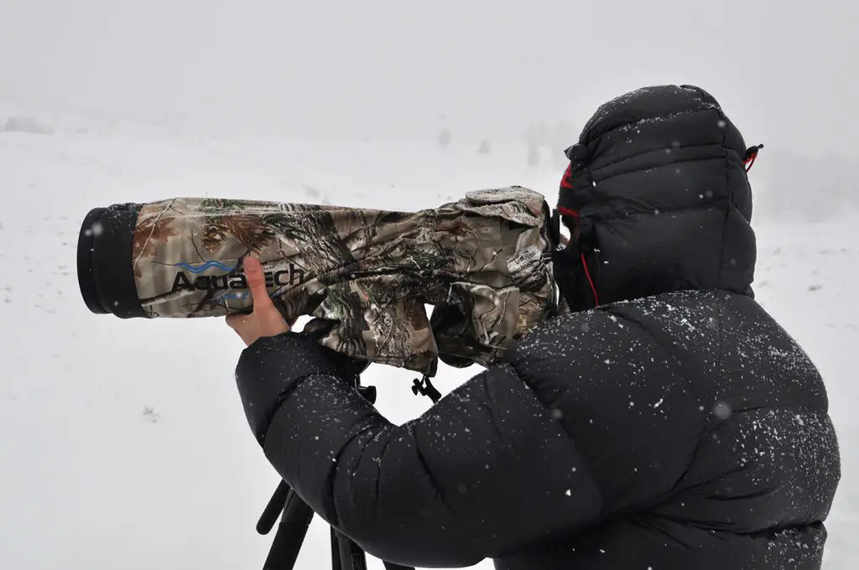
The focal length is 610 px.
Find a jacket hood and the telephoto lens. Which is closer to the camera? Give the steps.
Jacket hood: at (657, 200), depth ≈ 84.0 cm
Telephoto lens: at (335, 269), depth ≈ 98.0 cm
Depths: 84.0 < 98.0
Answer: jacket hood
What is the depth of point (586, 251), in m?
0.904
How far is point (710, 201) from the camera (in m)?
0.839
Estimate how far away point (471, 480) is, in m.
0.676
